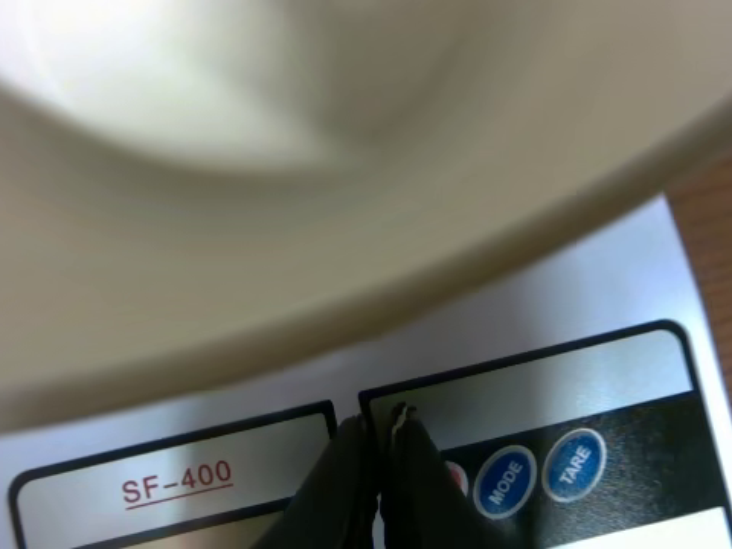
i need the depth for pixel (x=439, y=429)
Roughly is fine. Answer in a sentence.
The camera is separated from pixel (x=439, y=429) by 10 centimeters.

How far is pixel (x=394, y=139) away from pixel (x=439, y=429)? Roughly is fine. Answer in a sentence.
A string stretched from pixel (x=394, y=139) to pixel (x=439, y=429) would measure 6 centimeters.

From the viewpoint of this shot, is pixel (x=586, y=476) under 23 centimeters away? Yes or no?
yes

